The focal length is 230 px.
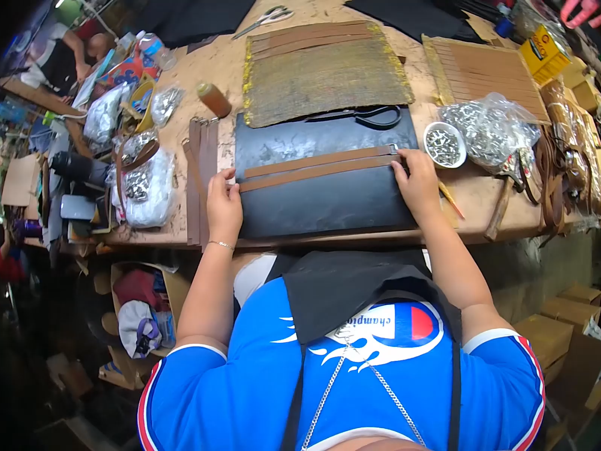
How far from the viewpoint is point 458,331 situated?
19.7 centimetres

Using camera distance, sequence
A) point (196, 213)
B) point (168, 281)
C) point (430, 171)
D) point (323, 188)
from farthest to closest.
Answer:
point (168, 281) > point (196, 213) > point (323, 188) > point (430, 171)

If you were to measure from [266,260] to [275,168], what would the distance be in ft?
0.666

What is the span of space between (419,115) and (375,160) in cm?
18.6

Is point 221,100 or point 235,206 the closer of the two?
point 235,206

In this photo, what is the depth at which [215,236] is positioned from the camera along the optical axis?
15.67 inches

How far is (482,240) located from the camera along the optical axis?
420mm

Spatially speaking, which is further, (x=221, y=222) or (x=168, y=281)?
(x=168, y=281)

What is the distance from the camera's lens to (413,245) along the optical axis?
1.519 feet

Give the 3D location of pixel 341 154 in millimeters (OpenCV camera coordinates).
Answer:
(83, -144, 453)

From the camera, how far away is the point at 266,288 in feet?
0.995

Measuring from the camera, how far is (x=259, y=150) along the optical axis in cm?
47.8

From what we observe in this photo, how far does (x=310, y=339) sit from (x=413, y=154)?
354 mm

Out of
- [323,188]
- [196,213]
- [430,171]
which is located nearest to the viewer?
[430,171]

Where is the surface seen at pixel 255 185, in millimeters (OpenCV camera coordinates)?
(-97, -85, 479)

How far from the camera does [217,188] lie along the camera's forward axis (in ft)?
1.341

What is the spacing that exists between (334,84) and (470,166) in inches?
14.98

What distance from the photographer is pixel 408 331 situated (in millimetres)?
209

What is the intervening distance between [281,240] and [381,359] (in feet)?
1.097

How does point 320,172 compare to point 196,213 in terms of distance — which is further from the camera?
point 196,213

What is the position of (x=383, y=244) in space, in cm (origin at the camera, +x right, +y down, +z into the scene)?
(17.5, 4.1, 46.6)

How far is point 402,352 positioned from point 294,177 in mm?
373

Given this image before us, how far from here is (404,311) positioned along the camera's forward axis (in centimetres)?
22.9
